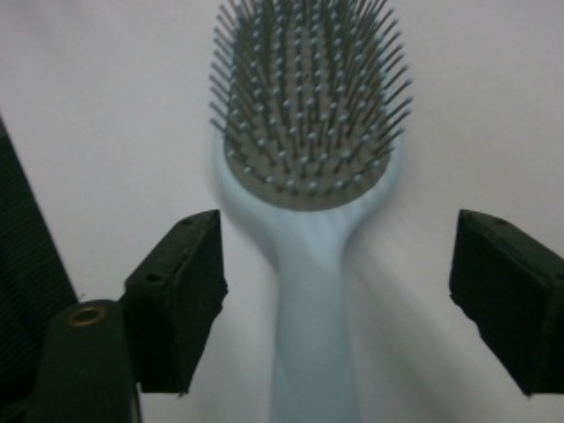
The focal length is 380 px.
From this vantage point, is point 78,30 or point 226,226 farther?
point 78,30

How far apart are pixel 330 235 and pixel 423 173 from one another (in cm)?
5.1

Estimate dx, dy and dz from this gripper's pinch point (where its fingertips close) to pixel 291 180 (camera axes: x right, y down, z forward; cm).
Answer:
(-1.2, -1.7, 2.5)

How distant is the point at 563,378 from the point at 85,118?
19.2 centimetres

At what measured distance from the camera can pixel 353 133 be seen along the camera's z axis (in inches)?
5.54

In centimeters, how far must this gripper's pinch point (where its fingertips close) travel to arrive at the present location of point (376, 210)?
4.3

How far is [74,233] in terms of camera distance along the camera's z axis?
0.502 ft

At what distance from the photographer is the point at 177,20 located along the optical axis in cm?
20.2

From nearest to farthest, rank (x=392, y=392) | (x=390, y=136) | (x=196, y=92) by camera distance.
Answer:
(x=392, y=392) → (x=390, y=136) → (x=196, y=92)

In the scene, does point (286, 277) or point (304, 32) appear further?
point (304, 32)

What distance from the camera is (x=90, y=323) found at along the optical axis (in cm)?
6.4

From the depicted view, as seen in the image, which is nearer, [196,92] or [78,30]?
[196,92]

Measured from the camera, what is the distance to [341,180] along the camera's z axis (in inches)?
5.42

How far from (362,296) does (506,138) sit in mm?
95

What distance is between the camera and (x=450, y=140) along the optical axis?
0.160 m

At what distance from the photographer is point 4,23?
0.681 ft

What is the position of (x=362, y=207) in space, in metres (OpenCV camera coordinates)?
(0.029, -0.002, 0.139)

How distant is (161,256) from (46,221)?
4.19 inches

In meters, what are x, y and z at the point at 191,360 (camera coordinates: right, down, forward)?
(-0.017, 0.028, 0.074)

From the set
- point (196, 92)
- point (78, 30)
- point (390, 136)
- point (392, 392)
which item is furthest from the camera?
point (78, 30)

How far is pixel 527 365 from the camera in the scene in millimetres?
67

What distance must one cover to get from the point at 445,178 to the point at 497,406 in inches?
3.27

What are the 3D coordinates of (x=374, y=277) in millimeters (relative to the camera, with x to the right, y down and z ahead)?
(34, 24, 137)

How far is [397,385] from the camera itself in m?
0.122

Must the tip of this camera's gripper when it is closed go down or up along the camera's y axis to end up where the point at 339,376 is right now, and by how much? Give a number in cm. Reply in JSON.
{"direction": "down", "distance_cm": 4.4}

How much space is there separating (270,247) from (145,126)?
0.267 feet

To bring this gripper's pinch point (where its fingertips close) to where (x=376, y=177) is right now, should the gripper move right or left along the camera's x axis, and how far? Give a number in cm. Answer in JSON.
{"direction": "right", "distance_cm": 2.0}
